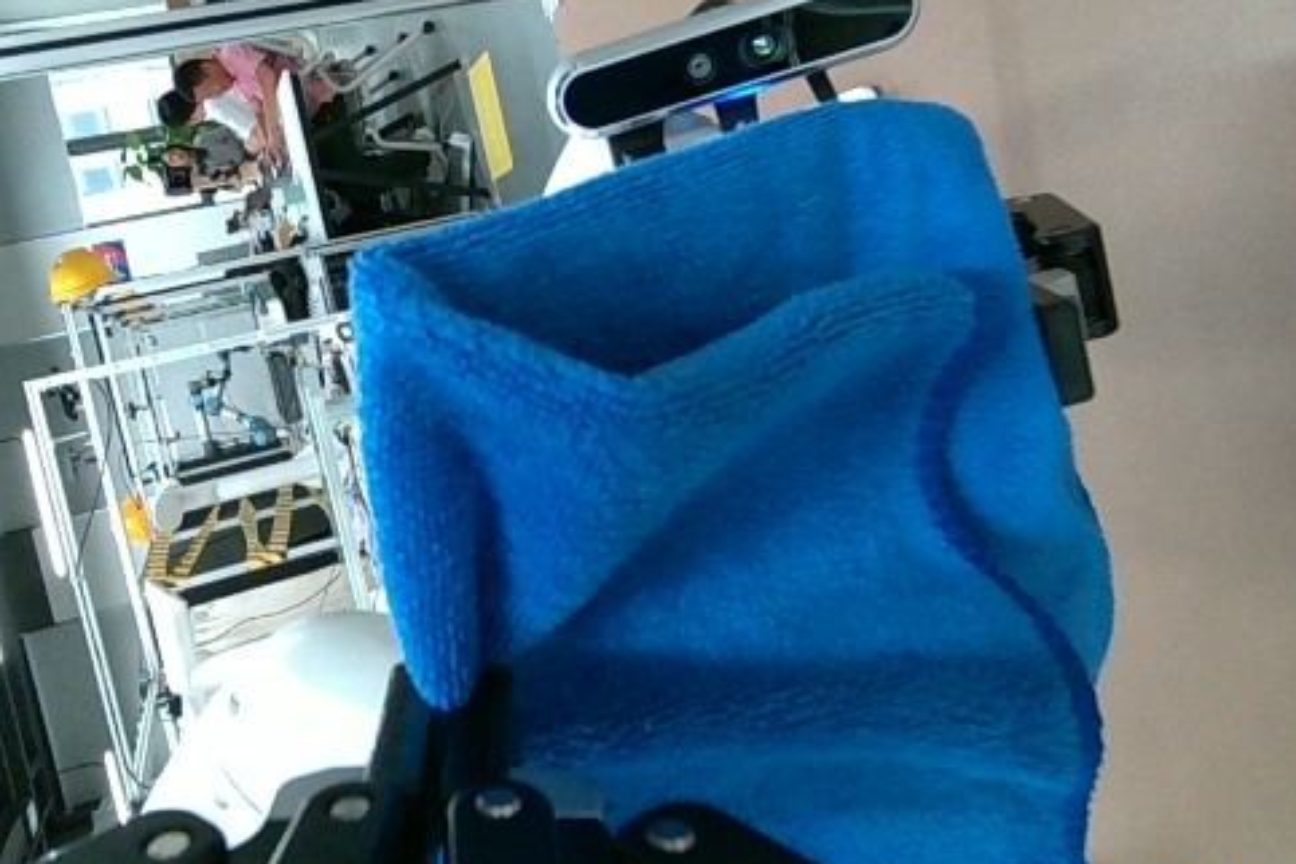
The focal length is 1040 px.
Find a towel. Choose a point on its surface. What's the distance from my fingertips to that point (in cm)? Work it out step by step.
Where the fingertips would meet: at (450, 720), depth ≈ 16.4 cm
Towel: at (782, 503), depth ≈ 15.0 cm
Forward = object depth - fingertip depth = 15.0 - 16.4 = -1.4 cm
Right of the fingertips ≈ 4.9 cm
Down from the fingertips ≈ -3.6 cm
Total distance = sqrt(forward^2 + right^2 + down^2) = sqrt((-1.4)^2 + 4.9^2 + (-3.6)^2) = 6.2 cm
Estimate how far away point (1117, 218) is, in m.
0.619
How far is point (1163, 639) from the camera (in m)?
0.654
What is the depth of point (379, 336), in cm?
13.8
